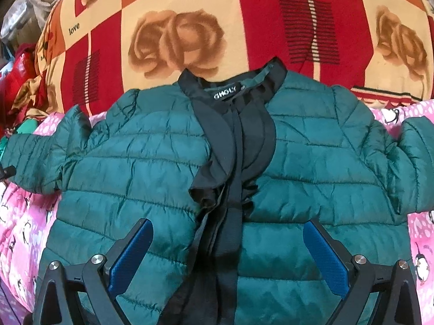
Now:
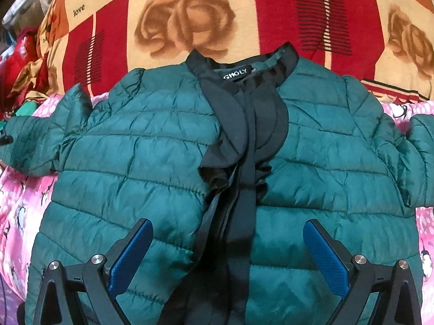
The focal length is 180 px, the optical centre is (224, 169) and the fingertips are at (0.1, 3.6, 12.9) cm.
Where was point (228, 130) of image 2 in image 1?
[217, 151]
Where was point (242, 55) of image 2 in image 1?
[232, 72]
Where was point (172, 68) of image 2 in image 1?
[165, 88]
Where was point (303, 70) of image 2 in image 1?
[291, 83]
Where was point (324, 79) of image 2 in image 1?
[312, 92]
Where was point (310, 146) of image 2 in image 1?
[297, 161]
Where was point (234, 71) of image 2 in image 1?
[224, 90]
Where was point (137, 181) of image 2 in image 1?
[135, 201]
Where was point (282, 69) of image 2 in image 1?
[270, 85]
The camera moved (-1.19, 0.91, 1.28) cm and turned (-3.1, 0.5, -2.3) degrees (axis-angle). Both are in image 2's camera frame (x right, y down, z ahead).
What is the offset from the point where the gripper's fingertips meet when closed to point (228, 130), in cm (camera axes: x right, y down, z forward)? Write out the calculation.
Same point in image 1: (217, 151)
Lens distortion: small
With the camera's turn undone = (217, 151) rotated by (3.1, -0.5, 2.3) degrees = (216, 141)
Shift in x = 216 - 228 = -12 px
Pixels from centre = 216 - 224 = -8 px
Depth = (focal length × move right - pixels from centre × move ahead) / shift = (180 × (-1.19) - (-8) × 1.28) / (-12) = (-214.2 - (-10.24)) / (-12) = -203.96 / (-12) = 17.0 cm
Right of the camera = (x - centre x) × depth / focal length = (228 - 224) × 17.0 / 180 = 0.4 cm
Down from the camera = (y - centre y) × depth / focal length = (130 - 169) × 17.0 / 180 = -3.7 cm
From the fingertips = (right, down, depth) - fingertips = (0.4, -3.7, 17.0) - (0.1, 3.6, 12.9) = (0.3, -7.3, 4.1) cm
Between the fingers? no
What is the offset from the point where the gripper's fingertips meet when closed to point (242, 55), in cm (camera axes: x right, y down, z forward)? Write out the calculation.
Same point in image 1: (232, 72)
Lens distortion: too large to triangulate
Estimated depth ≈ 25.6 cm
Right of the camera ≈ 2.9 cm
Down from the camera ≈ -19.0 cm
From the fingertips = (right, down, depth) - fingertips = (2.9, -19.0, 25.6) - (0.1, 3.6, 12.9) = (2.8, -22.6, 12.7) cm
Between the fingers? no
